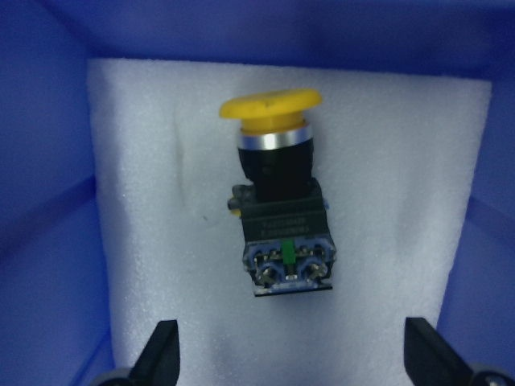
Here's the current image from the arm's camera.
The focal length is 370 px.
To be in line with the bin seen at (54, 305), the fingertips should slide 95 millimeters left.
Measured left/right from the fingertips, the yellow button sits 7 millimeters left.
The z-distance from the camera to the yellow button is 136 millimeters.
